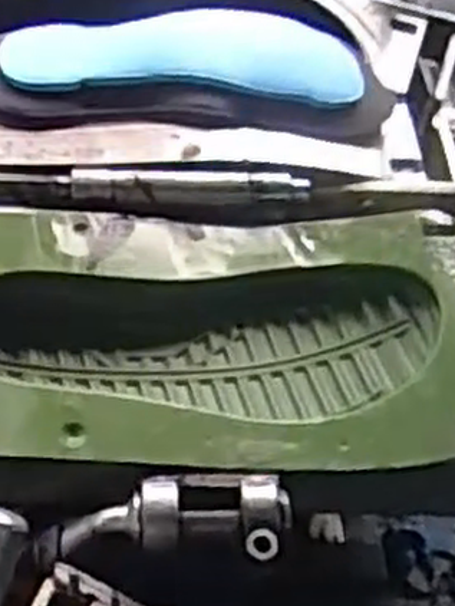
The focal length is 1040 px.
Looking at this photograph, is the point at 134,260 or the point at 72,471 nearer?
the point at 72,471

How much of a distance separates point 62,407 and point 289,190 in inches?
8.28

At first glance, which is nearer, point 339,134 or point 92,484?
point 92,484

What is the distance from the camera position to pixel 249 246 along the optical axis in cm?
64.1

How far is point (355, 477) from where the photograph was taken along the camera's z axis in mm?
559

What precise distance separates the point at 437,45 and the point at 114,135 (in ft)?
0.95

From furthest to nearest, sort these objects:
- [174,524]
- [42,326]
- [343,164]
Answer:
[343,164], [42,326], [174,524]

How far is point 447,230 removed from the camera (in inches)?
25.28

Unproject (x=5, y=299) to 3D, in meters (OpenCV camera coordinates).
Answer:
(-0.128, -0.002, 0.594)

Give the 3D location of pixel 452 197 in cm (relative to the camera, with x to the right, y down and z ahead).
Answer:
(14.4, -6.9, 68.6)

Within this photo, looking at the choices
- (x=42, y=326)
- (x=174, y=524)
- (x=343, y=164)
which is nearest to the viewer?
(x=174, y=524)

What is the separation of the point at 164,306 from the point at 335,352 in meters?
0.10

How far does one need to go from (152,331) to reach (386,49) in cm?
30.3

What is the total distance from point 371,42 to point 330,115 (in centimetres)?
10.3

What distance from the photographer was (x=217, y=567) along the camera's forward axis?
26.52 inches

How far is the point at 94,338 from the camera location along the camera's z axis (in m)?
0.61

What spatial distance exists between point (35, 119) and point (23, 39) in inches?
2.61

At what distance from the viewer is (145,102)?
67.3cm

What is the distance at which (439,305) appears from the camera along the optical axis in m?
0.62

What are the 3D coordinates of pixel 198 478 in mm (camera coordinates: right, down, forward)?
(-15, 89, 543)

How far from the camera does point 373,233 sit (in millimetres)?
648

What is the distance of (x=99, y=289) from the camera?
0.61 m
